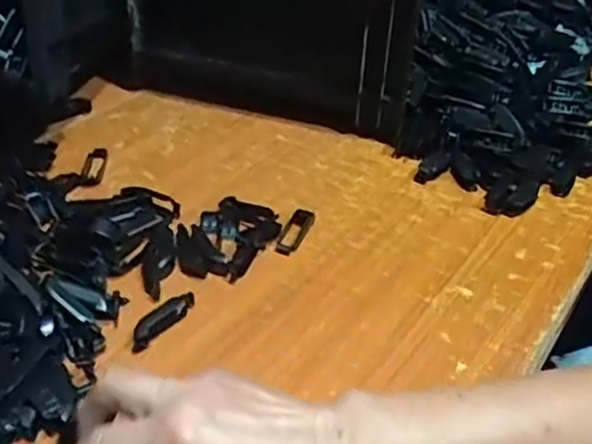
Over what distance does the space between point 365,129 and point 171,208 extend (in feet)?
0.726

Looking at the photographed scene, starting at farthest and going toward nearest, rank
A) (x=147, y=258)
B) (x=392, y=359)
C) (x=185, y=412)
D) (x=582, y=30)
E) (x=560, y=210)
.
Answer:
(x=582, y=30), (x=560, y=210), (x=147, y=258), (x=392, y=359), (x=185, y=412)

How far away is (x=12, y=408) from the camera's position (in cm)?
40.0

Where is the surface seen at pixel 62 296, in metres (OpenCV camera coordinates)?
(-0.160, 0.051, 0.464)

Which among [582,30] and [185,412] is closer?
[185,412]

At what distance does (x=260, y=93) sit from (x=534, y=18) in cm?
31.6

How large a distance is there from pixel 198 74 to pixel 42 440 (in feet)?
1.436

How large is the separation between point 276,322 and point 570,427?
0.218m

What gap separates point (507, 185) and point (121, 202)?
34.7cm

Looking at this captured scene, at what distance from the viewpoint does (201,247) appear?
1.732 ft

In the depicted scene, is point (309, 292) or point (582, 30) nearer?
point (309, 292)

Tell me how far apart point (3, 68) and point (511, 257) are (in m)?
0.450

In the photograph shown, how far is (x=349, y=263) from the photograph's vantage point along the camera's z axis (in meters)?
0.536

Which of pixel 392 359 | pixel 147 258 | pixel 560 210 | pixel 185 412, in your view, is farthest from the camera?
pixel 560 210

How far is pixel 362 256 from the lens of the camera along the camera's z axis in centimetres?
54.6

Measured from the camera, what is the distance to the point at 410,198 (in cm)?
60.7

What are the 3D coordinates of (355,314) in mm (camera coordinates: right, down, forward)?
(44, 68, 491)

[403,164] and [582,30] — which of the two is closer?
[403,164]

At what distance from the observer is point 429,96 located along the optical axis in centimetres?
66.3

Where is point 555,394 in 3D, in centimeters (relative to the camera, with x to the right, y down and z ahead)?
(13.6, 9.1, 34.5)

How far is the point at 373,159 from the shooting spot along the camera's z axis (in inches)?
25.94

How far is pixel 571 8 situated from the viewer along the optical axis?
0.847 meters

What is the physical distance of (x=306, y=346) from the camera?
0.469 meters
